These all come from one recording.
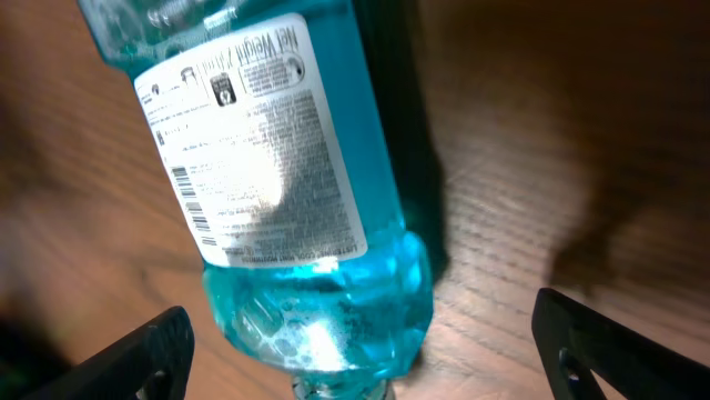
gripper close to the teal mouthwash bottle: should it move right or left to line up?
Left.
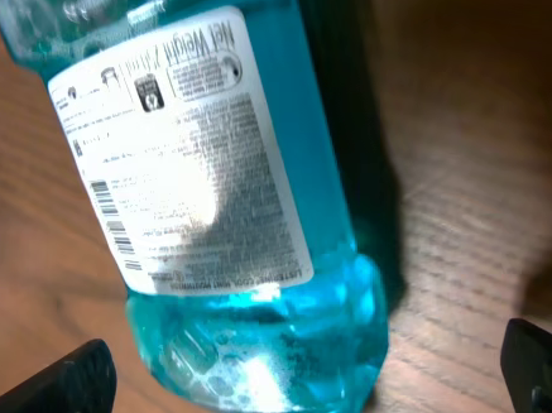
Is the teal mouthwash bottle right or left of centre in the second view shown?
Left.
